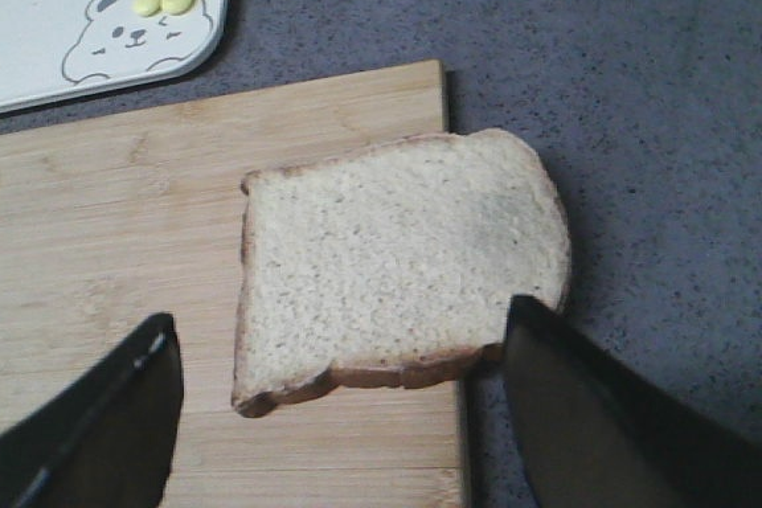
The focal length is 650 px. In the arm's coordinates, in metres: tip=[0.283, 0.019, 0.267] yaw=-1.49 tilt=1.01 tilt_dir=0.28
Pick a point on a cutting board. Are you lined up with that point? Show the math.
Cutting board: pixel (107, 224)
Where the gripper would land if lowered straight down: (476, 497)
Error right in the image ≈ -0.174 m
Error up in the image ≈ 0.141 m
Image right, in the arm's axes = (cos(yaw), sin(yaw)) = (cos(-1.49), sin(-1.49)) = (0.081, -0.997)
Image up, in the arm's axes = (-sin(yaw), cos(yaw)) = (0.997, 0.081)
Move = error right × image right + error up × image up = -0.174 × (0.081, -0.997) + 0.141 × (0.997, 0.081) = (0.126, 0.185) m
Goal = tip + move = (0.283, 0.019) + (0.126, 0.185) = (0.409, 0.204) m
Length of the move = √(0.126² + 0.185²) = 0.224 m
Lined up (within 0.02 m)? 0.224 ≥ 0.02, so no
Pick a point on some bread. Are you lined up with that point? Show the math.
Bread: pixel (389, 253)
Where the gripper would land if lowered straight down: (476, 497)
Error right in the image ≈ -0.020 m
Error up in the image ≈ 0.089 m
Image right, in the arm's axes = (cos(yaw), sin(yaw)) = (cos(-1.49), sin(-1.49)) = (0.081, -0.997)
Image up, in the arm's axes = (-sin(yaw), cos(yaw)) = (0.997, 0.081)
Move = error right × image right + error up × image up = -0.020 × (0.081, -0.997) + 0.089 × (0.997, 0.081) = (0.087, 0.027) m
Goal = tip + move = (0.283, 0.019) + (0.087, 0.027) = (0.370, 0.046) m
Length of the move = √(0.087² + 0.027²) = 0.091 m
Lined up (within 0.02 m)? 0.091 ≥ 0.02, so no
